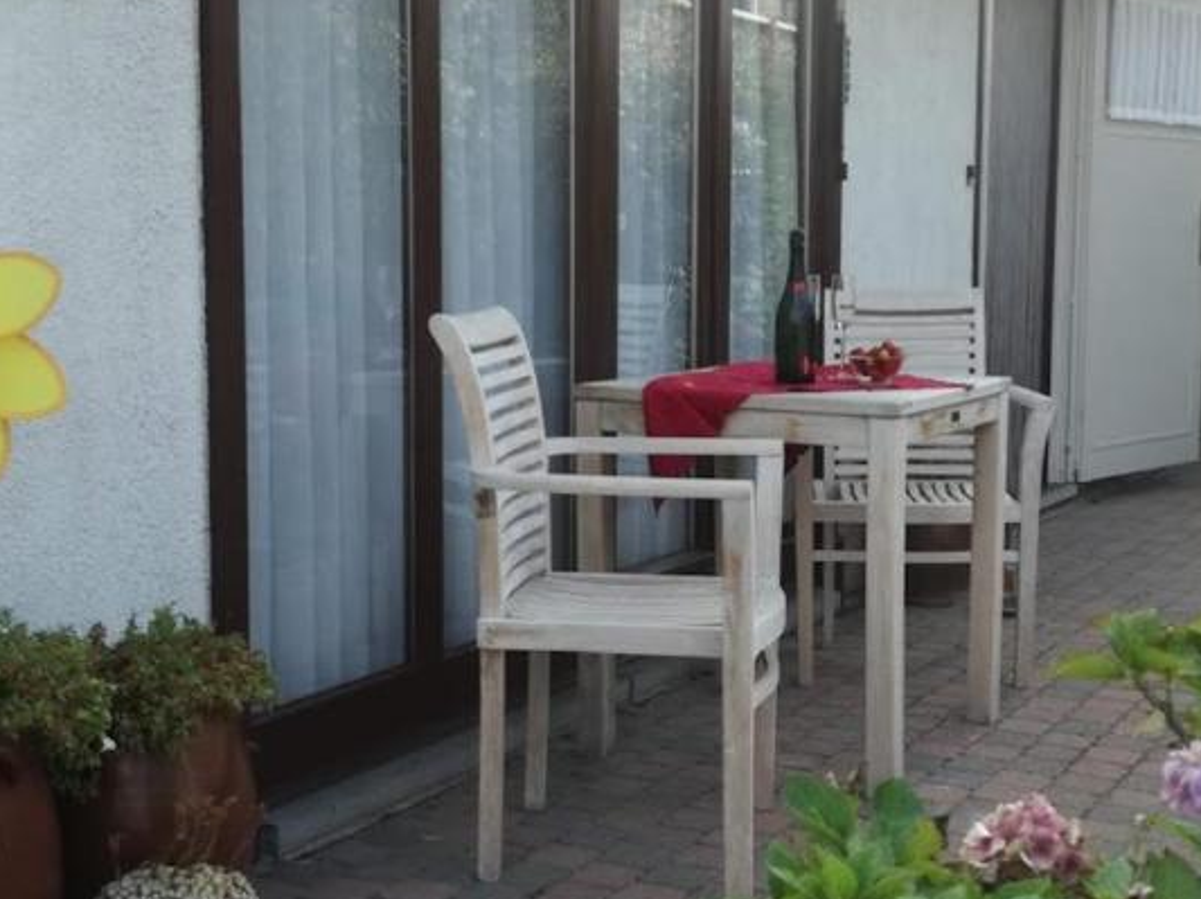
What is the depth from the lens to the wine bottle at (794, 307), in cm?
427.3
